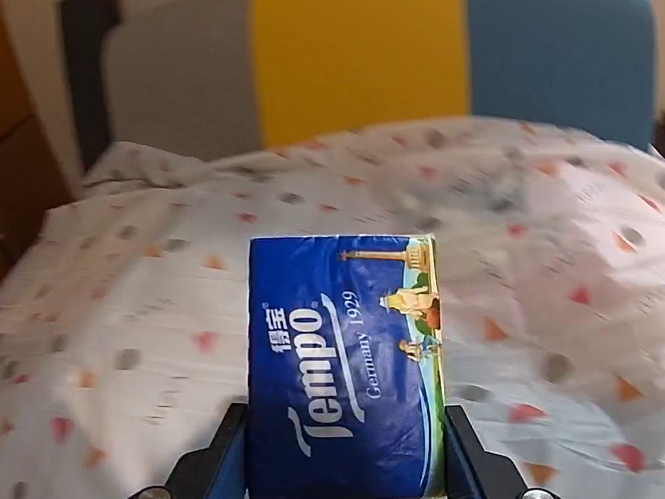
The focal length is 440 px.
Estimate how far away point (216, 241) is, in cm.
54.5
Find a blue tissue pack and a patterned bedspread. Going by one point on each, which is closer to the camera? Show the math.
Blue tissue pack: at (343, 362), depth ≈ 10.8 cm
Patterned bedspread: at (61, 370), depth ≈ 44.3 cm
Depths: 10.8 < 44.3
Closer: blue tissue pack
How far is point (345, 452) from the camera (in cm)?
10.1
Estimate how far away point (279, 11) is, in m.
0.66
